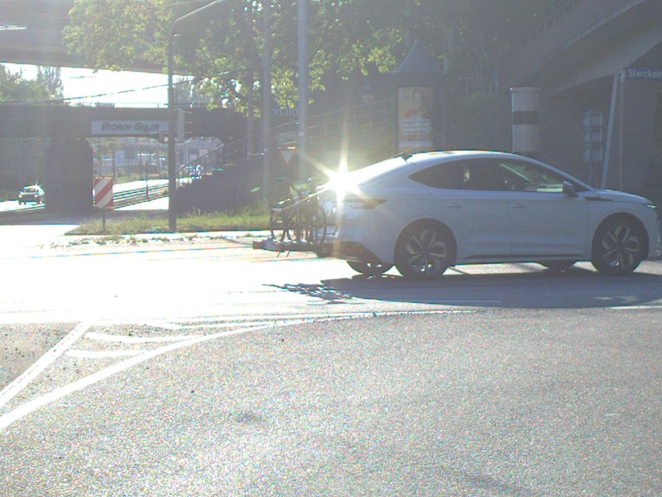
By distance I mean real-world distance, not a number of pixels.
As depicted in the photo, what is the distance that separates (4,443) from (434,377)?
175 inches

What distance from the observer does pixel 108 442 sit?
11.8 meters

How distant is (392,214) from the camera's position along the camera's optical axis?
26.8 m

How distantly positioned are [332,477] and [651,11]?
2195 inches

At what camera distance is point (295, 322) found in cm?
2056

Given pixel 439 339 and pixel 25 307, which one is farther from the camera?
pixel 25 307

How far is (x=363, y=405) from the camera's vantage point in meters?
13.7

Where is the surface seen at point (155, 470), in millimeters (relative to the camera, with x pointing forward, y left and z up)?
(10746, 866, -1088)

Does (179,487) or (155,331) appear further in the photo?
(155,331)

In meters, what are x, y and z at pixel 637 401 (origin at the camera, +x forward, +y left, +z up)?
(14.22, -2.00, -0.99)

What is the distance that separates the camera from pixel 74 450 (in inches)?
453

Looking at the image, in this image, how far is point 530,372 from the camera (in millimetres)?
15923

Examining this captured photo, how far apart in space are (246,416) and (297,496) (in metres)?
3.06

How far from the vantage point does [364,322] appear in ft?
67.0

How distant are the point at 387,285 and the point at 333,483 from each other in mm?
15571

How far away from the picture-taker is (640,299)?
2370 centimetres

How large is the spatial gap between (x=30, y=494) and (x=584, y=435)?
373 centimetres

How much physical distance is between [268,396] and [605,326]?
6.52 meters

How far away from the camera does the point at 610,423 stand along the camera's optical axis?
1313 cm

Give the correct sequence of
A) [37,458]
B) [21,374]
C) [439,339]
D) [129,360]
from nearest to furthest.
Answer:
[37,458]
[21,374]
[129,360]
[439,339]

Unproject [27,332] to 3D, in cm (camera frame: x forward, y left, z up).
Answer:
(1933, 270, -74)

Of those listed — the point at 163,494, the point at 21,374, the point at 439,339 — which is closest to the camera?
the point at 163,494

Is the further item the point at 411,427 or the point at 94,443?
the point at 411,427
